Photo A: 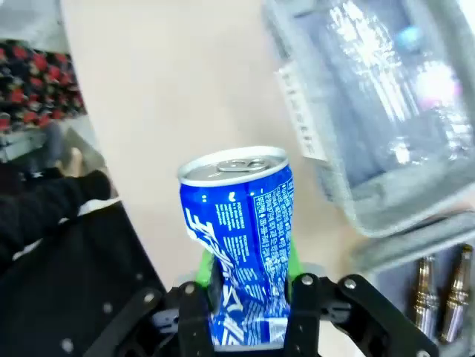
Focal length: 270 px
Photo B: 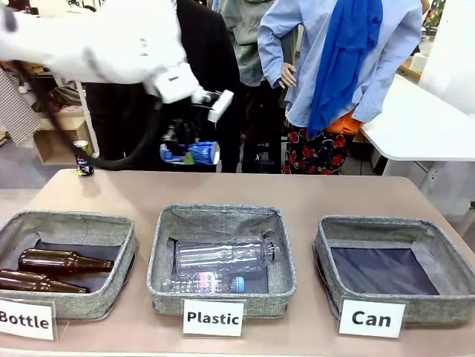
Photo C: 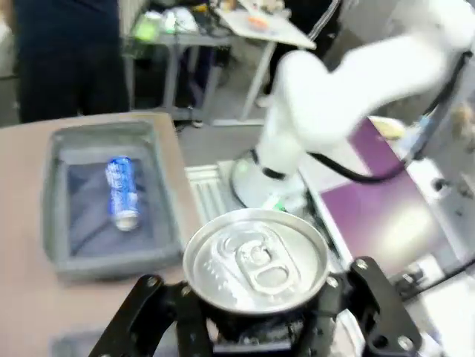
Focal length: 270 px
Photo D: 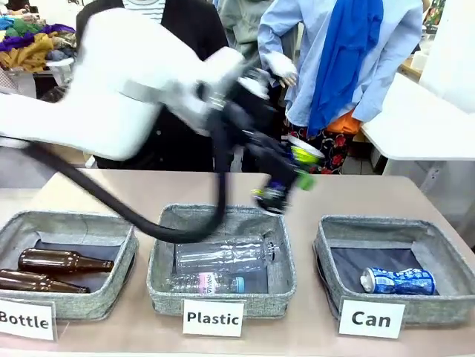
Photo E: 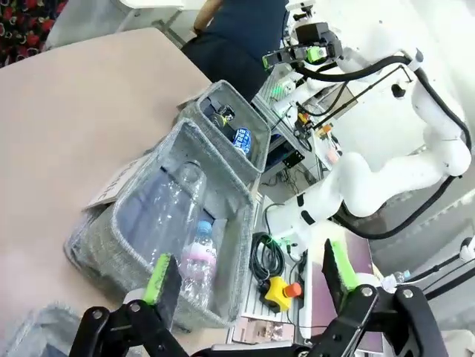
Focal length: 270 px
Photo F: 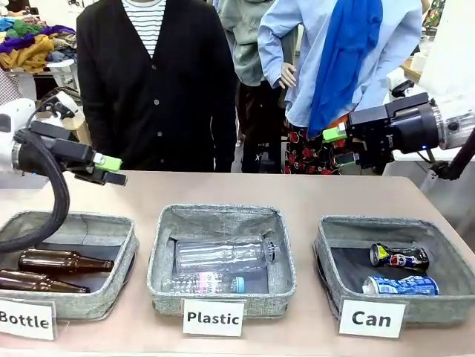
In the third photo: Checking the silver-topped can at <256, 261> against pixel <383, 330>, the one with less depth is pixel <383, 330>.
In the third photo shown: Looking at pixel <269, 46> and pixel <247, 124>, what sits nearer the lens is pixel <269, 46>.
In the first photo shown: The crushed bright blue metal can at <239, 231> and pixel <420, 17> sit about 35.4 cm from each other.
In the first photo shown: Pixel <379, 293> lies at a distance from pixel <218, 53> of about 32.8 cm.
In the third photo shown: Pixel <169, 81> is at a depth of 148.6 cm.
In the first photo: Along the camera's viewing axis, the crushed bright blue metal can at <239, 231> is 10.7 cm out.
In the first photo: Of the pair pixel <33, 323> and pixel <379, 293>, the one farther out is pixel <33, 323>.
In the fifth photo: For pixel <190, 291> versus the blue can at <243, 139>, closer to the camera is pixel <190, 291>.
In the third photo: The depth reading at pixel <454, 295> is 59.3 cm.
